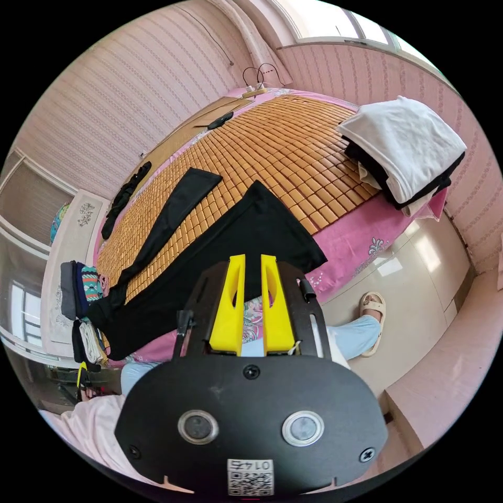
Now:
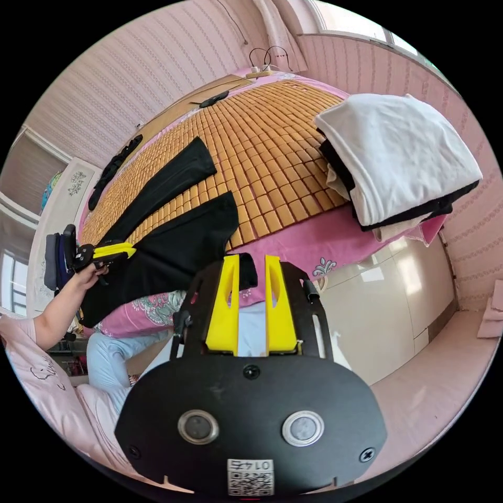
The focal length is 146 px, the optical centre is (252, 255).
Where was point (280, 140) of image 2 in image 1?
[308, 149]
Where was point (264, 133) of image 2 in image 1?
[290, 144]
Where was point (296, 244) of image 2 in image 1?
[353, 229]
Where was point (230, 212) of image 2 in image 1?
[289, 212]
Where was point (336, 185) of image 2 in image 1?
[368, 179]
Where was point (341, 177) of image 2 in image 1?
[371, 173]
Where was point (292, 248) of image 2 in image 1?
[351, 232]
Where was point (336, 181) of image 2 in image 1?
[367, 176]
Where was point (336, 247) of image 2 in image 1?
[381, 227]
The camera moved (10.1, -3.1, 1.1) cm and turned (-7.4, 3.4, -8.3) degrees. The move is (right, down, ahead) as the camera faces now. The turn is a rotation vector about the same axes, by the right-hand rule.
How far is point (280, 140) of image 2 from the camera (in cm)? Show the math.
In image 1: (308, 149)
Lens distortion: too large to triangulate
Estimated depth: about 25.4 cm
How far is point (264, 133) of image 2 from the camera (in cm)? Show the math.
In image 1: (290, 144)
Lens distortion: too large to triangulate
Estimated depth: about 27.5 cm
